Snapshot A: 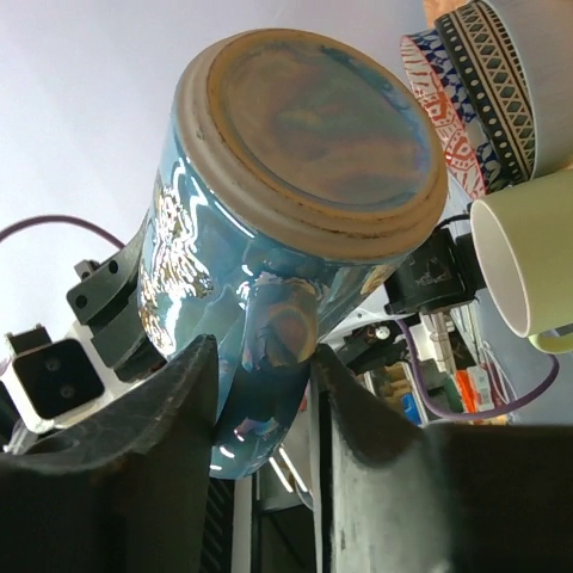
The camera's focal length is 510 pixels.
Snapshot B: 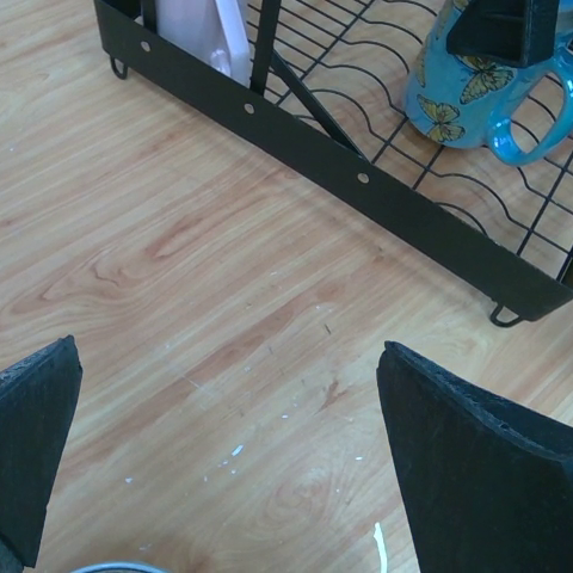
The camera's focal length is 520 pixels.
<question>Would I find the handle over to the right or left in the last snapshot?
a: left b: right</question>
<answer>b</answer>
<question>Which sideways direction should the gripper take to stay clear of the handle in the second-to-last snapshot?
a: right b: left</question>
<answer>b</answer>
